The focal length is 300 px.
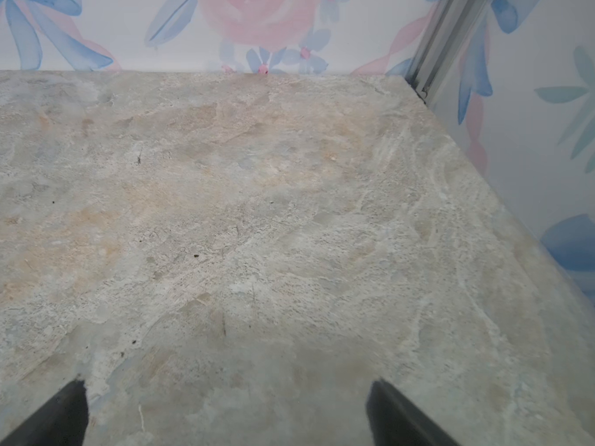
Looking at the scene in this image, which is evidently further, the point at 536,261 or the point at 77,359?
the point at 536,261

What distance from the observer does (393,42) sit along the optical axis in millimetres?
422

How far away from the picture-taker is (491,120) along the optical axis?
0.38 metres

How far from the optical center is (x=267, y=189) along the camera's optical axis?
0.25m

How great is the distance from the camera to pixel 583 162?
1.007 feet

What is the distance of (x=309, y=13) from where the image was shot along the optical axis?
37.0 cm

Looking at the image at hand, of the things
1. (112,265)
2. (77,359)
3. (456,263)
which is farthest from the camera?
(456,263)

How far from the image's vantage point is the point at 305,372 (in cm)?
16.6

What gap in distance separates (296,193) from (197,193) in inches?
3.18

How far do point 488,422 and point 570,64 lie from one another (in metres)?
0.29

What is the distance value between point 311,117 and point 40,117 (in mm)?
277

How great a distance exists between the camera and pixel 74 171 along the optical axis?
21.6cm

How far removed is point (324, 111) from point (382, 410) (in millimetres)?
294

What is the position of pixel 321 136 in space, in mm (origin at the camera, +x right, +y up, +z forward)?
(19, 80, 306)

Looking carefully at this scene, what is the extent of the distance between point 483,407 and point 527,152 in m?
0.26

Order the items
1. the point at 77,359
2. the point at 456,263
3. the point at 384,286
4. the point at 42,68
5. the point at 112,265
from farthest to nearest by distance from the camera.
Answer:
the point at 42,68 > the point at 456,263 > the point at 384,286 > the point at 112,265 > the point at 77,359

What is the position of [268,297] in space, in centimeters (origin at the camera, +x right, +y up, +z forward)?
(-2.0, -4.4, 18.8)

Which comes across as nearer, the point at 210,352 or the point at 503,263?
the point at 210,352

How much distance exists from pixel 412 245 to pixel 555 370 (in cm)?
9.4

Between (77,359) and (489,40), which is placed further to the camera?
(489,40)

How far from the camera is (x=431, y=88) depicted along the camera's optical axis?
17.56 inches

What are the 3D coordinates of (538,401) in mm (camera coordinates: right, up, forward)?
(123, -88, 187)

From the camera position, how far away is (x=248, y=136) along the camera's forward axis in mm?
288
